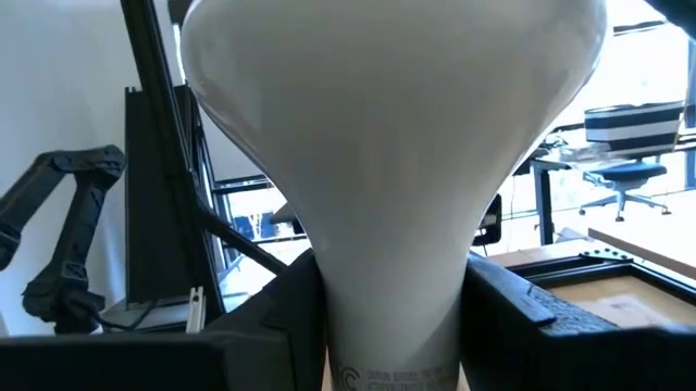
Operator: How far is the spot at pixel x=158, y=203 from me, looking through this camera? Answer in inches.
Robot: Roughly 95 inches
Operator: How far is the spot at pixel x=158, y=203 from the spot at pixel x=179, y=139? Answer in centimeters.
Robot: Roughly 215 centimeters
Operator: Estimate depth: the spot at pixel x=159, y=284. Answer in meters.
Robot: Roughly 2.46 meters
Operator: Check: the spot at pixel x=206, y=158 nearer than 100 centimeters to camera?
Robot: No
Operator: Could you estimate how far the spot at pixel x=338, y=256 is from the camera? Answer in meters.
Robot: Roughly 0.08 meters
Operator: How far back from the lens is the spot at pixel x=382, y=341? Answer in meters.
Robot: Roughly 0.08 meters
